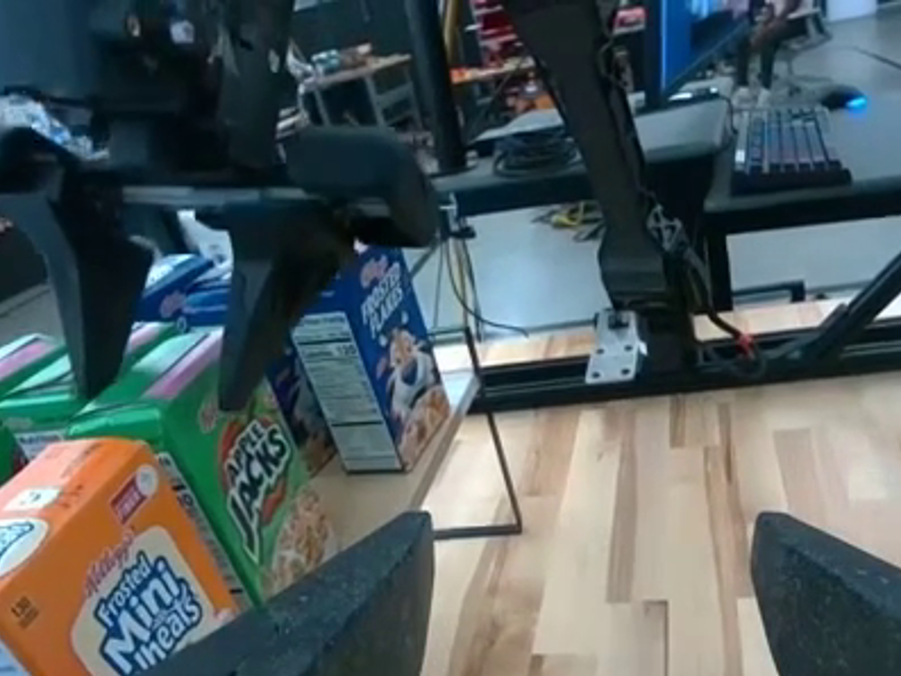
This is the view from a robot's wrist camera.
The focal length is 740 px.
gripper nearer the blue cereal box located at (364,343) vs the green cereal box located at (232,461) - the green cereal box
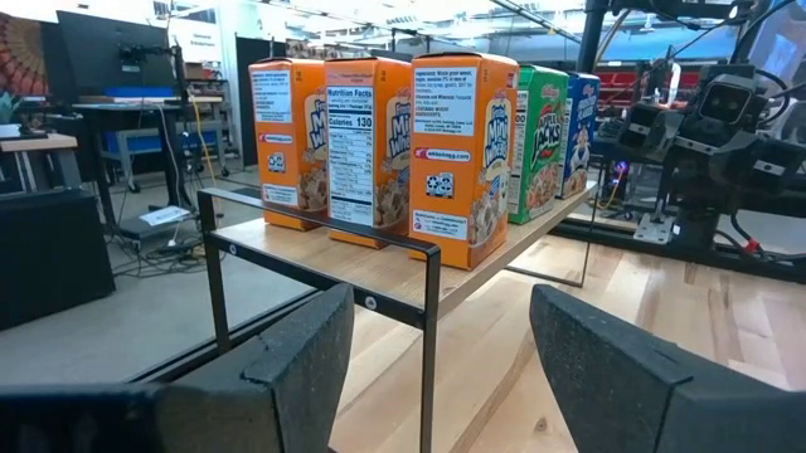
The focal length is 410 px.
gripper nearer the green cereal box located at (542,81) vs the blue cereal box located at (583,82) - the green cereal box
